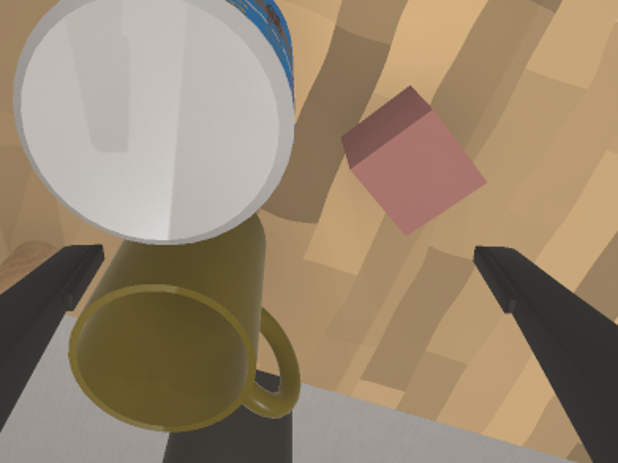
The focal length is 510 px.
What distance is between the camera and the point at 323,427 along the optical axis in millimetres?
1213

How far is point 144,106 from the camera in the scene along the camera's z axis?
0.407 feet

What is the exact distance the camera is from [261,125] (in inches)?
5.03

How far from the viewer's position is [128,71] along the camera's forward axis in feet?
0.39

